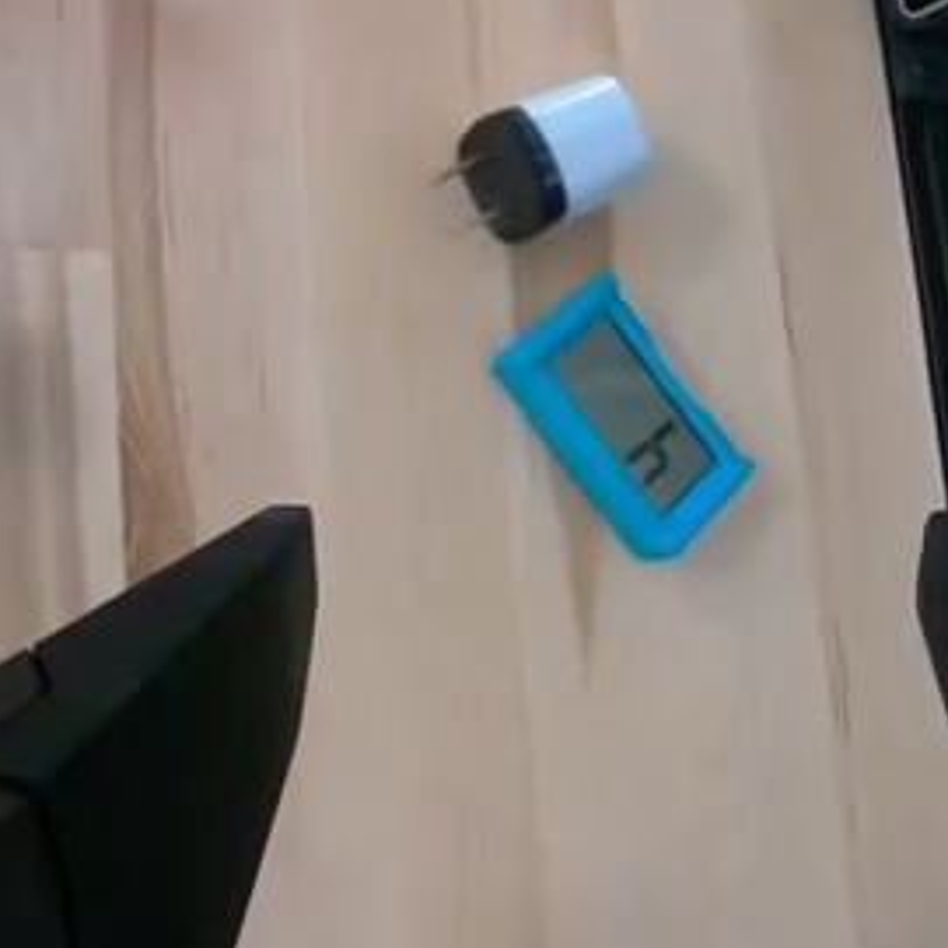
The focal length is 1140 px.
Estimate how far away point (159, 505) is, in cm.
24.0
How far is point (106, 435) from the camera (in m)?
0.237
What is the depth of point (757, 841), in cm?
28.6
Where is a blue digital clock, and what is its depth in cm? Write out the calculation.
Position in the image: (631, 435)
Edges: (550, 320), (705, 527)
Apparent size = √((705 − 550)² + (527 − 320)²) = 259 px
Actual size ≈ 6.3 cm
Distance = focal length × actual size ÷ apparent size = 1140 × 6.3 ÷ 259 = 27.7 cm
